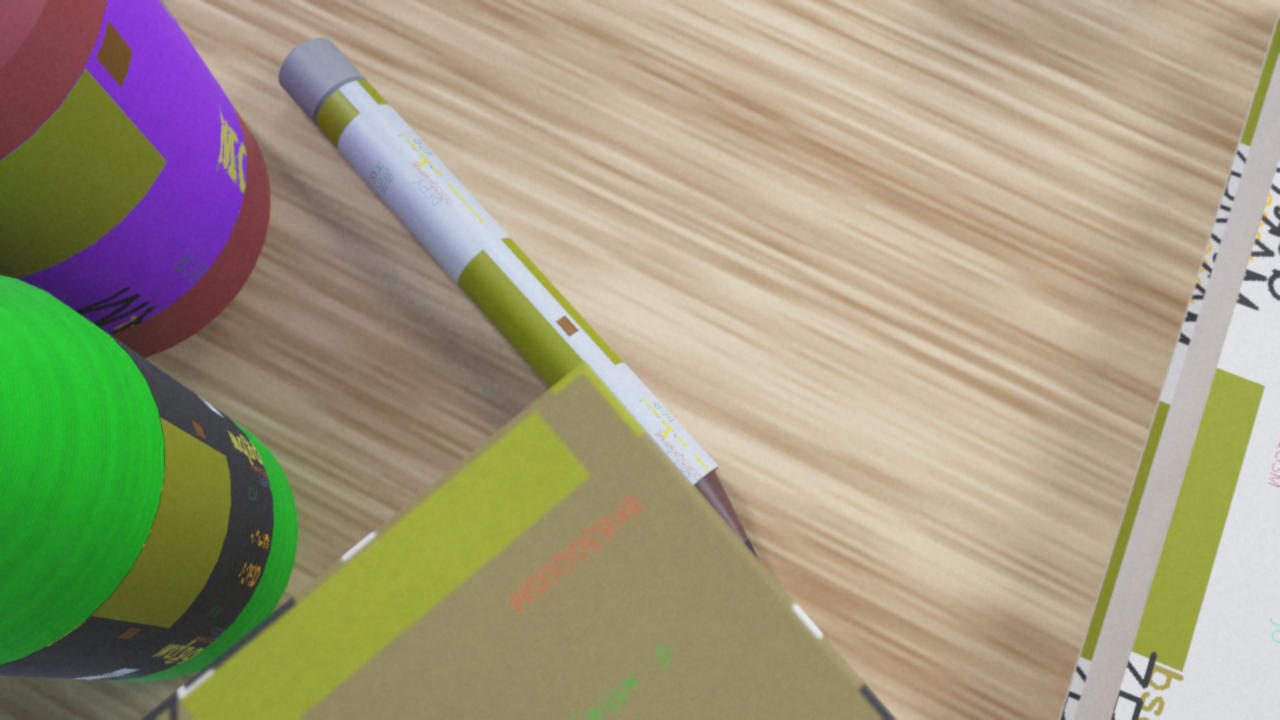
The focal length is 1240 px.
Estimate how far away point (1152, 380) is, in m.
0.22
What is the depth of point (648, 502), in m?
0.09
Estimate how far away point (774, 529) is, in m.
0.21
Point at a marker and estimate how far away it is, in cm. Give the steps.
Location: (478, 250)
Edge pixels: (497, 329), (550, 282)
Span in the image = √((550 − 497)² + (329 − 282)²) = 71 px
Real span ≈ 1.2 cm
Depth = focal length × real span ÷ span in the image = 1240 × 1.2 ÷ 71 = 21.0 cm
